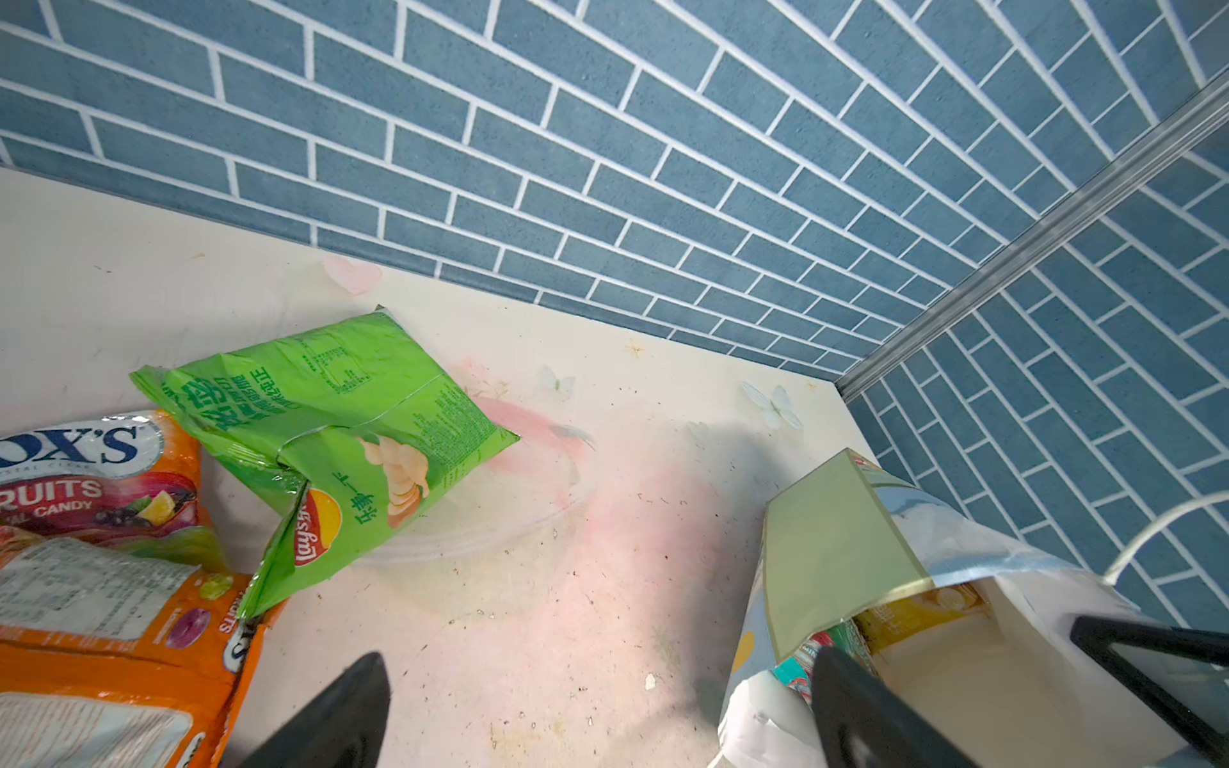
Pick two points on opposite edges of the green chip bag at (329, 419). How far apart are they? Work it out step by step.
True size ≈ 13.7 cm
Endpoints: (292, 335), (384, 541)
Apparent size = √((384 - 292)² + (541 - 335)²) = 226 px
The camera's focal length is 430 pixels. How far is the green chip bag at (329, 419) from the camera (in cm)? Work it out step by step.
Depth = focal length × true size / apparent size = 430 × 13.7 / 226 = 26.1 cm
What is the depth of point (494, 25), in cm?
34.3
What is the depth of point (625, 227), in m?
0.499
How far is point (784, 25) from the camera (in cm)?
37.5
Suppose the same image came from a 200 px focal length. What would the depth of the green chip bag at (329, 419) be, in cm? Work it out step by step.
Depth = focal length × true size / apparent size = 200 × 13.7 / 226 = 12.1 cm
